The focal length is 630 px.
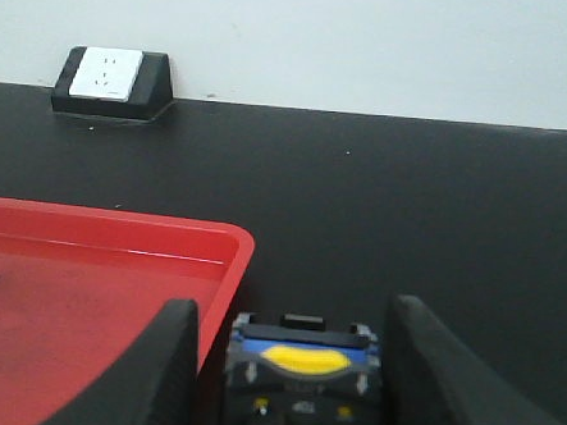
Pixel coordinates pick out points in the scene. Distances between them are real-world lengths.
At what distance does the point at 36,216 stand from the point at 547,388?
18.42 inches

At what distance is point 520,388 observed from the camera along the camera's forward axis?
46.1 centimetres

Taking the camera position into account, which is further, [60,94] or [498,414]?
[60,94]

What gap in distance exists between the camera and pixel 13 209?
2.021 feet

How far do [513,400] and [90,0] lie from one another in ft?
3.029

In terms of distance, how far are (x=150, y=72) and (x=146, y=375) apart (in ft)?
2.765

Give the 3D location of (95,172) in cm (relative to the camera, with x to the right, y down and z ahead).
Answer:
(-22.0, -4.7, 74.4)

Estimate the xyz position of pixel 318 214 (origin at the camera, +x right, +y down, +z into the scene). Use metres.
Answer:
(0.036, 0.002, 0.661)

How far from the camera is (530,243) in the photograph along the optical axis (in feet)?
2.017

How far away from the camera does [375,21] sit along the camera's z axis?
818 millimetres

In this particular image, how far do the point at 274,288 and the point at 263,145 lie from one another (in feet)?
0.953

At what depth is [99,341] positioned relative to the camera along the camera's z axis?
501mm

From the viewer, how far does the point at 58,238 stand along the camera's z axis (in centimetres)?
61.4

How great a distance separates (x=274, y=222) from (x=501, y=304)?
0.763 ft

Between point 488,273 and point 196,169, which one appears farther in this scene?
point 196,169

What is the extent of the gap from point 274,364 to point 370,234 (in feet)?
1.767

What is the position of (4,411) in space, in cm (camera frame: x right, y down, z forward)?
(-19.0, 13.5, 44.3)

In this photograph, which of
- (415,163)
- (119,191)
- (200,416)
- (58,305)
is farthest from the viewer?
(415,163)

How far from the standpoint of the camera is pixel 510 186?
2.326ft

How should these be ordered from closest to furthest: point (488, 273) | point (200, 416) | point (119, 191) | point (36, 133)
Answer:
point (200, 416)
point (488, 273)
point (119, 191)
point (36, 133)

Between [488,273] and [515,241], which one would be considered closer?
[488,273]

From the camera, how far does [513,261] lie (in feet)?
1.932

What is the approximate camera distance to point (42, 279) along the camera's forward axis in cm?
56.7
